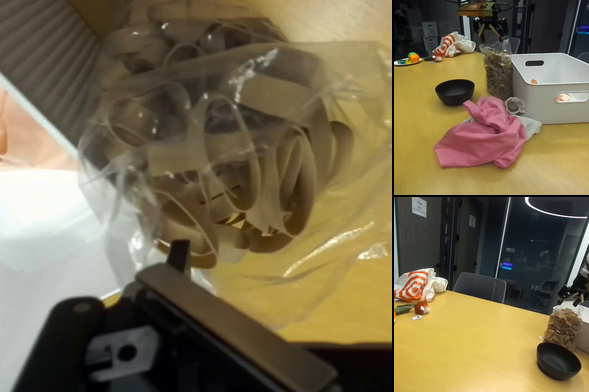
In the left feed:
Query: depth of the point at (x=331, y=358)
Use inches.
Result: 3.5 inches
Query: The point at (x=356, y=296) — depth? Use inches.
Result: 20.9 inches
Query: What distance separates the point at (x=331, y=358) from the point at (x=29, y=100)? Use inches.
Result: 7.0 inches
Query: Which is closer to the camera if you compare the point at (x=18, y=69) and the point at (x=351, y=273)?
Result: the point at (x=18, y=69)
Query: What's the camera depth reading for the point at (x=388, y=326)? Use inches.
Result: 22.6 inches
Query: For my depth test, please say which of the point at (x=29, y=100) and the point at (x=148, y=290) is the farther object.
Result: the point at (x=29, y=100)
